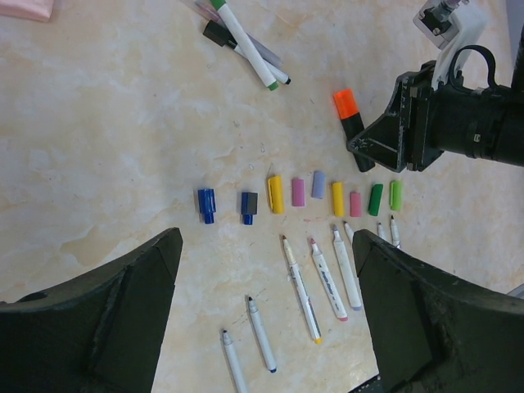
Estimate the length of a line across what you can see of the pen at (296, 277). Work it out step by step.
Physical size ~ 13.2 cm
Opposite edges: (283, 236), (319, 343)
Size in the image = sqrt((319 - 283)**2 + (343 - 236)**2) = 113 px
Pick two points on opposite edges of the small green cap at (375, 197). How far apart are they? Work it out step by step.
Physical size ~ 4.2 cm
Opposite edges: (372, 215), (378, 184)
Size in the image = sqrt((378 - 372)**2 + (215 - 184)**2) = 32 px
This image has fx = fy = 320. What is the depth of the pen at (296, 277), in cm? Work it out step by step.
Depth = focal length * physical size / size in the image = 320 * 13.2 / 113 = 37.4 cm
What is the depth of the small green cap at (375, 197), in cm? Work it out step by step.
Depth = focal length * physical size / size in the image = 320 * 4.2 / 32 = 42.0 cm
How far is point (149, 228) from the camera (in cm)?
28.6
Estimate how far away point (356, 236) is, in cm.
14.4
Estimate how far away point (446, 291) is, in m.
0.079
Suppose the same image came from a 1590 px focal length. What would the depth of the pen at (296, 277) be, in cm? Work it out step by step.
Depth = focal length * physical size / size in the image = 1590 * 13.2 / 113 = 185.7 cm
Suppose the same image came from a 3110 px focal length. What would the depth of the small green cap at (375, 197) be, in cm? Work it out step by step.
Depth = focal length * physical size / size in the image = 3110 * 4.2 / 32 = 408.2 cm
